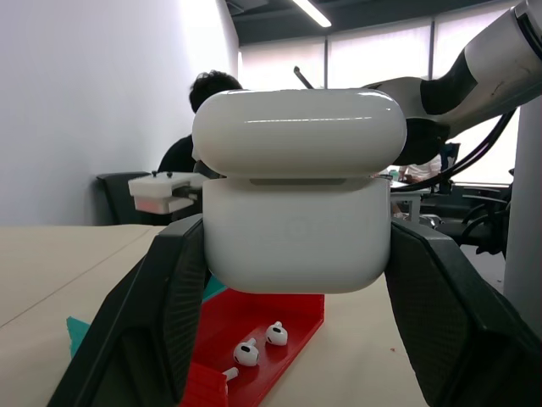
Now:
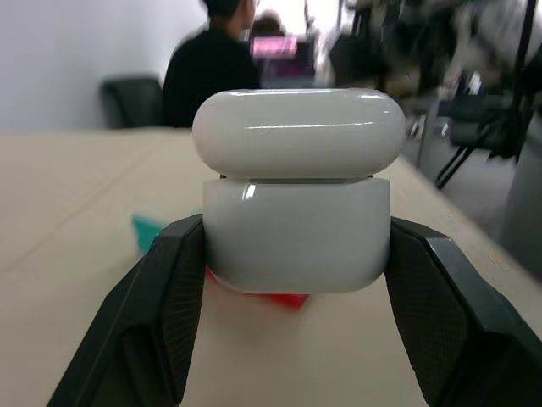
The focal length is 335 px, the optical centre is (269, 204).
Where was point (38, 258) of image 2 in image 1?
out of view
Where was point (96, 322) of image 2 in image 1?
on the gripper
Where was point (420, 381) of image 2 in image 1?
on the gripper
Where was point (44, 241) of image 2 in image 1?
out of view
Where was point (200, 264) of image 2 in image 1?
on the gripper
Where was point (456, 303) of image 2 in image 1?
on the gripper
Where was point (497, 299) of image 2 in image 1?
on the gripper
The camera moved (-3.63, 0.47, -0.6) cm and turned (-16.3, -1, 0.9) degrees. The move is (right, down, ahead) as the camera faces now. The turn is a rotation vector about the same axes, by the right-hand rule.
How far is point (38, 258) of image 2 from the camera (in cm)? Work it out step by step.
Same point in image 1: out of view, so can't triangulate
Depth ≈ 28.7 cm
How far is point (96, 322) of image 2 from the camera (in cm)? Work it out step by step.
Same point in image 1: it moves with the camera, so can't triangulate
Depth ≈ 6.1 cm
